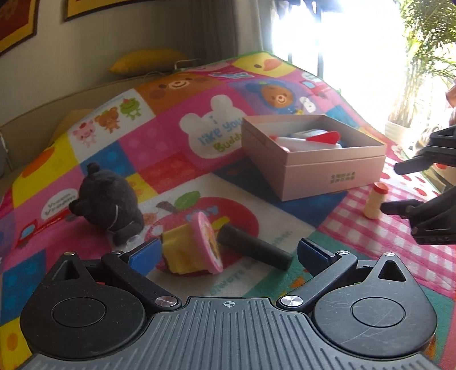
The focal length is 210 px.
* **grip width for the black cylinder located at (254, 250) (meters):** 0.019
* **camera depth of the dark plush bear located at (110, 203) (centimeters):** 20.1
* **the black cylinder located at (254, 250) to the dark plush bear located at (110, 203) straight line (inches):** 6.1
